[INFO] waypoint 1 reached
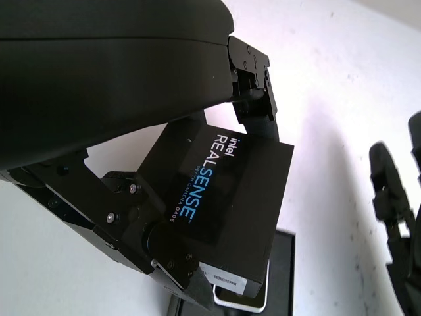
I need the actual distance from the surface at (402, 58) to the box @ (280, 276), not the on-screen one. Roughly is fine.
21 inches
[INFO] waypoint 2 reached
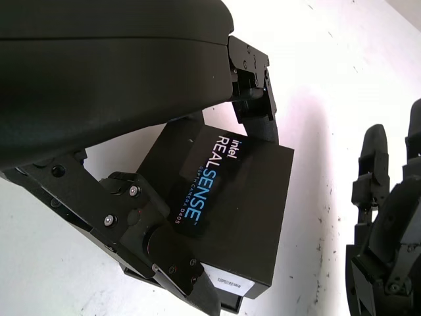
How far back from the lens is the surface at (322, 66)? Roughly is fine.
15 inches
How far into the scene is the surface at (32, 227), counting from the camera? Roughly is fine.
7 inches
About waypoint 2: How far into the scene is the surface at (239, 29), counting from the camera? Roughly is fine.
13 inches
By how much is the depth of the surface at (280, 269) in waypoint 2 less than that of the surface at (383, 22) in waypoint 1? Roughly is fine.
12 inches
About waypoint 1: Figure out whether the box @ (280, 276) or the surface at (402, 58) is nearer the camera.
the box @ (280, 276)
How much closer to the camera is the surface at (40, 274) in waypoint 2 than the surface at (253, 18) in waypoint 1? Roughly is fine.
10 inches
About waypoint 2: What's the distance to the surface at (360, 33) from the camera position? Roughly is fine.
18 inches
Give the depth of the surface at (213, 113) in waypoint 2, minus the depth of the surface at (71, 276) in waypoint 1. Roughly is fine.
3 inches
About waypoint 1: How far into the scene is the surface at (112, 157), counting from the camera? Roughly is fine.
10 inches
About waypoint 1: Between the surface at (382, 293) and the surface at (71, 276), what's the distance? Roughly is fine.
12 inches
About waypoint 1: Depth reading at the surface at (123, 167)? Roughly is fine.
10 inches
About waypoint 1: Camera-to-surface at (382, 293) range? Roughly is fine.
11 inches
